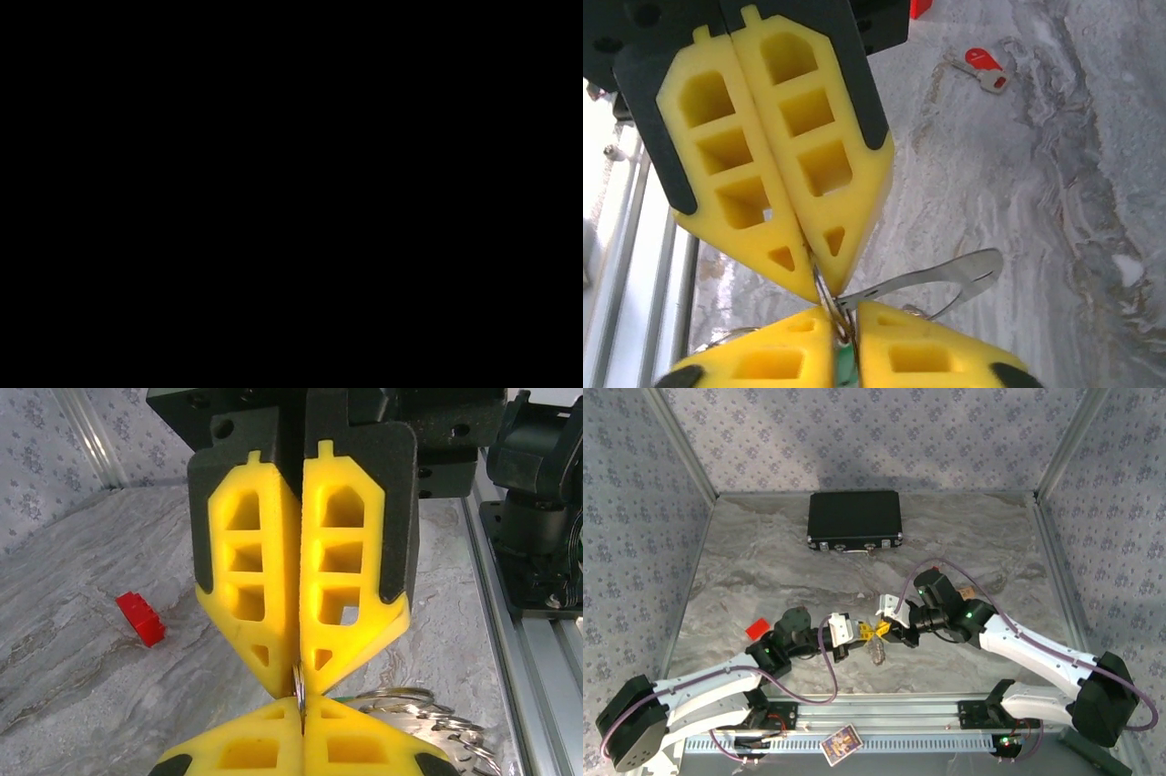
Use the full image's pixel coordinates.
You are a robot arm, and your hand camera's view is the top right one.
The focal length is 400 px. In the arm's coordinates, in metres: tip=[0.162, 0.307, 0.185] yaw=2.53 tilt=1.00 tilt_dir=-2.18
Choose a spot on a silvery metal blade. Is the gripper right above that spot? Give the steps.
Silvery metal blade: pixel (948, 277)
Spot straight below the gripper: (849, 381)
Offset right in the picture ≈ 0.067 m
Offset up in the picture ≈ 0.061 m
Picture right, in the arm's axes = (cos(yaw), sin(yaw)) = (cos(2.53), sin(2.53)) = (-0.819, 0.574)
Picture up, in the arm's axes = (-sin(yaw), cos(yaw)) = (-0.574, -0.819)
Move = offset right × picture right + offset up × picture up = 0.067 × (-0.819, 0.574) + 0.061 × (-0.574, -0.819) = (-0.090, -0.012) m
New position = tip + move = (0.162, 0.307) + (-0.090, -0.012) = (0.072, 0.295) m
Distance to move = √((-0.090)² + (-0.012)²) = 0.091 m
Lined up (within 0.02 m)? 0.091 ≥ 0.02, so no
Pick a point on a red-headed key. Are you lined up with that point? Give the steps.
Red-headed key: pixel (982, 63)
Spot straight below the gripper: (849, 381)
Offset right in the picture ≈ 0.124 m
Offset up in the picture ≈ 0.251 m
Picture right, in the arm's axes = (cos(yaw), sin(yaw)) = (cos(2.53), sin(2.53)) = (-0.819, 0.574)
Picture up, in the arm's axes = (-sin(yaw), cos(yaw)) = (-0.574, -0.819)
Move = offset right × picture right + offset up × picture up = 0.124 × (-0.819, 0.574) + 0.251 × (-0.574, -0.819) = (-0.246, -0.134) m
New position = tip + move = (0.162, 0.307) + (-0.246, -0.134) = (-0.084, 0.173) m
Distance to move = √((-0.246)² + (-0.134)²) = 0.280 m
Lined up (within 0.02 m)? 0.280 ≥ 0.02, so no
